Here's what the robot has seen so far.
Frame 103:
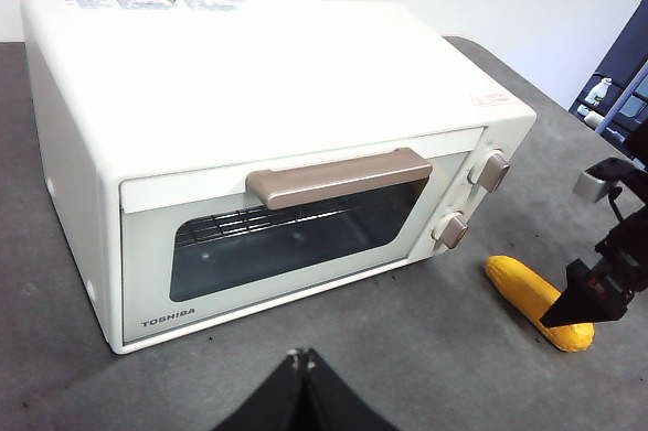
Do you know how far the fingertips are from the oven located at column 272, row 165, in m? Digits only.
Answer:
0.204
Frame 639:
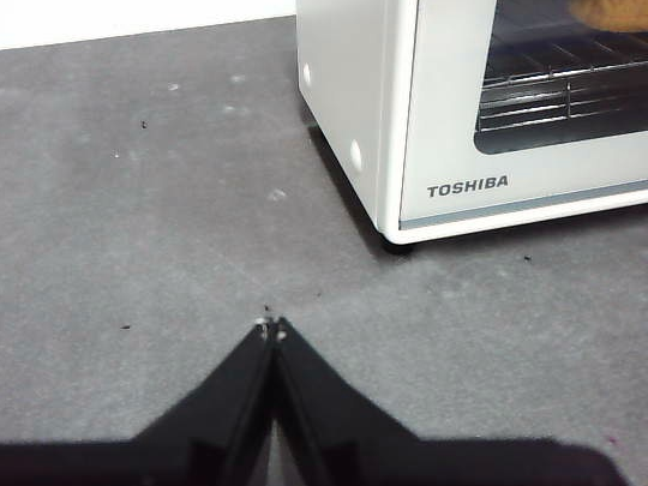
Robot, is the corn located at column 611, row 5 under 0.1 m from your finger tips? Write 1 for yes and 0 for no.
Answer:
0
